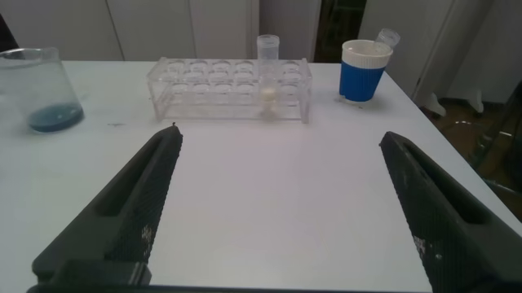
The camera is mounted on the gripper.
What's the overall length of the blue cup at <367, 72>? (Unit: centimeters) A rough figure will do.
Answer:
10 centimeters
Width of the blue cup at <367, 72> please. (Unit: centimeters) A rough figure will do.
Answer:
6 centimeters
